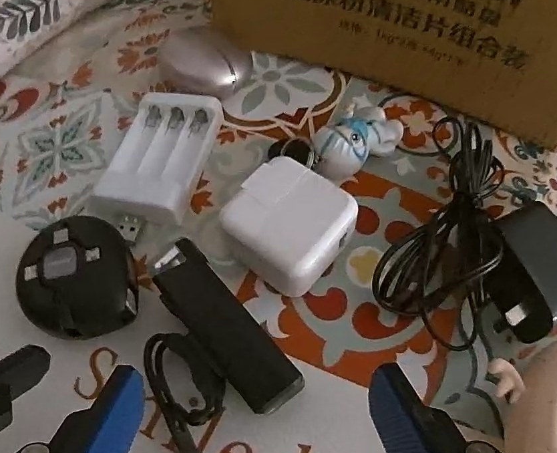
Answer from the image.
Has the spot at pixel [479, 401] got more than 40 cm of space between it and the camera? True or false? False.
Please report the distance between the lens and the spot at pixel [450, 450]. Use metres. That's 0.071 m.
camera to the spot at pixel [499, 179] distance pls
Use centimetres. That's 20.4 cm.
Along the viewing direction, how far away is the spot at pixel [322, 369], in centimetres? Roughly 15.5 cm.
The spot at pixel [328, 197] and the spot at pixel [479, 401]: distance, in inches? Estimated: 4.2 in.
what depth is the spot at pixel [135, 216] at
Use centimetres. Maybe 18.6 cm.
